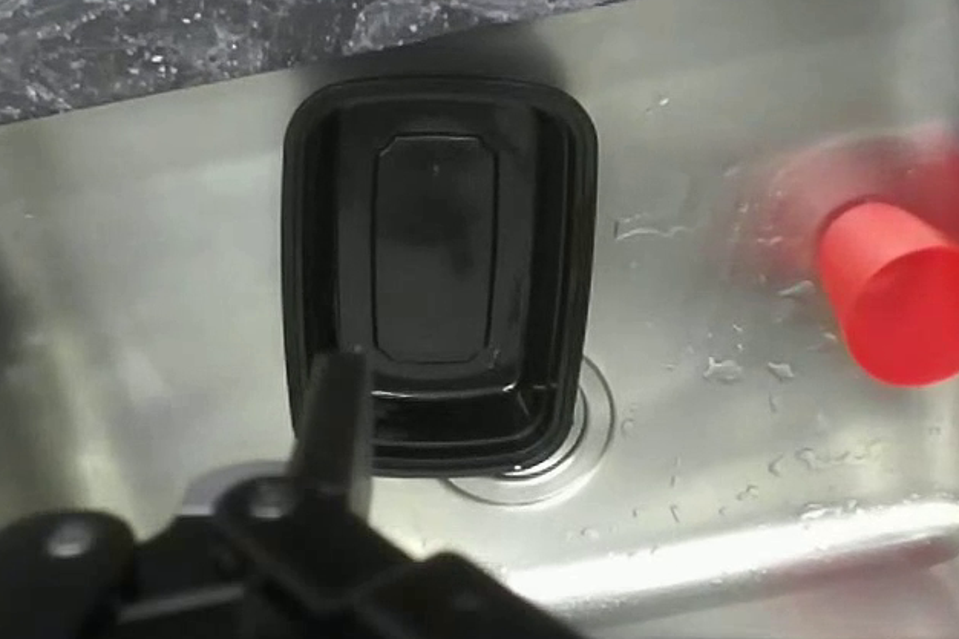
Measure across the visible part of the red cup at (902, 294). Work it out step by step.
True span ~ 7.3 cm
Endpoints: (861, 366), (939, 230)
Span in the image = sqrt((939 - 861)**2 + (366 - 230)**2) = 157 px
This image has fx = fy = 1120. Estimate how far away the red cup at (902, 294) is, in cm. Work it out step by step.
Distance = focal length * true span / span in the image = 1120 * 7.3 / 157 = 52.1 cm
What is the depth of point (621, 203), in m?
0.60
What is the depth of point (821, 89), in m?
0.57
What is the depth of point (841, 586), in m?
0.67
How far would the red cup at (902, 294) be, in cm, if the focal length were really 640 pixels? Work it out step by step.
Distance = focal length * true span / span in the image = 640 * 7.3 / 157 = 29.8 cm
